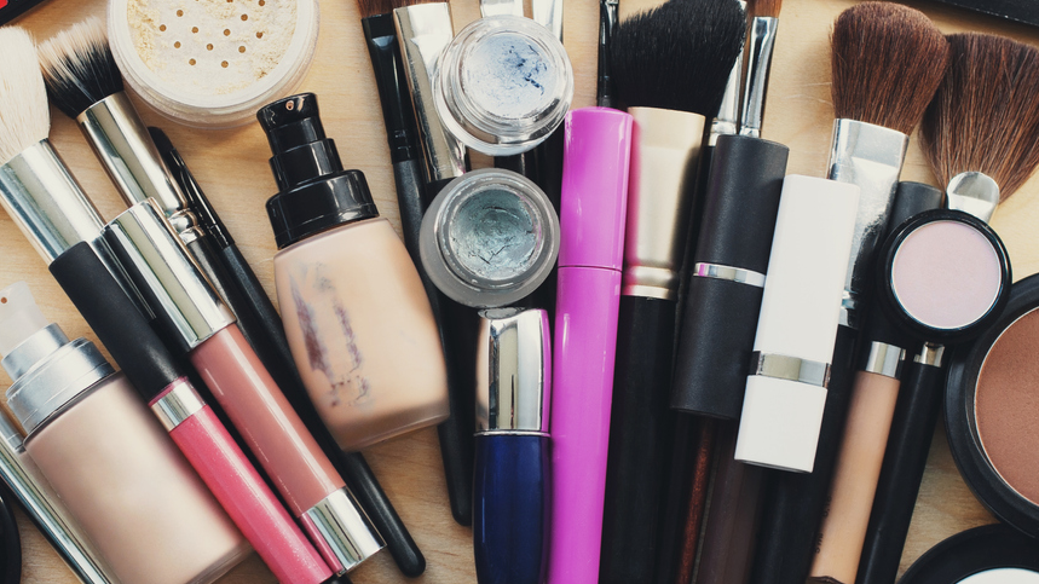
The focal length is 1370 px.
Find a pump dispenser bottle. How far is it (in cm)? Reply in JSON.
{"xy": [348, 289], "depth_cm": 34.5}
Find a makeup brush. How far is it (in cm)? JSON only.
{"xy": [981, 172], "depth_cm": 36.7}
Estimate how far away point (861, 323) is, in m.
0.36
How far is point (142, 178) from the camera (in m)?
0.37
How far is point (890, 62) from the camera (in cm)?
36.0
